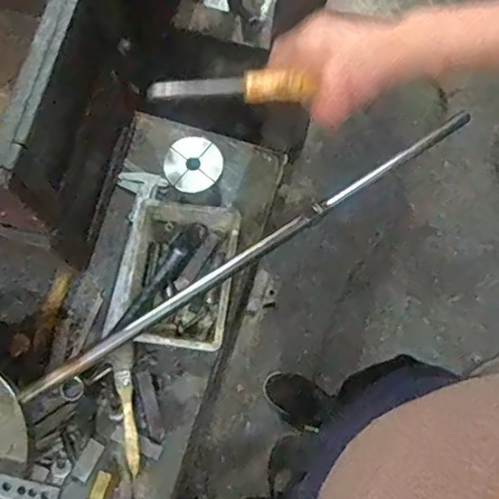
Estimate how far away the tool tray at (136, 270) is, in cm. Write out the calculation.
Opposite edges: (182, 203), (160, 345)
Actual size ≈ 17.5 cm
Size in pixels = √((182 - 160)² + (345 - 203)²) = 144 px
Focal length ≈ 550 px
Depth = focal length · actual size / size in pixels = 550 · 17.5 / 144 = 66.8 cm
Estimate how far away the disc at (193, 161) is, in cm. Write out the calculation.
Opposite edges: (162, 165), (223, 165)
Actual size ≈ 6.9 cm
Size in pixels = 223 - 162 = 61 px
Depth = focal length · actual size / size in pixels = 550 · 6.9 / 61 = 62.2 cm
